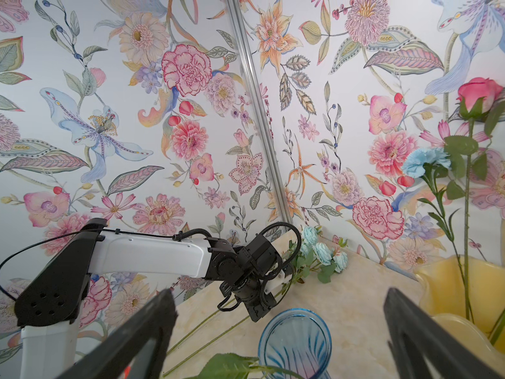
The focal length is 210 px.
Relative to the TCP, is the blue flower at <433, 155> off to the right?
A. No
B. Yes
B.
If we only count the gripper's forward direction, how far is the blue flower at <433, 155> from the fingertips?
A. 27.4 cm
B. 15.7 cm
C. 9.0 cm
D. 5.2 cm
A.
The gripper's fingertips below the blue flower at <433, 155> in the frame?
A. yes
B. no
A.
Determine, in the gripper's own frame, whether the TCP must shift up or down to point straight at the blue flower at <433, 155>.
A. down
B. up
A.
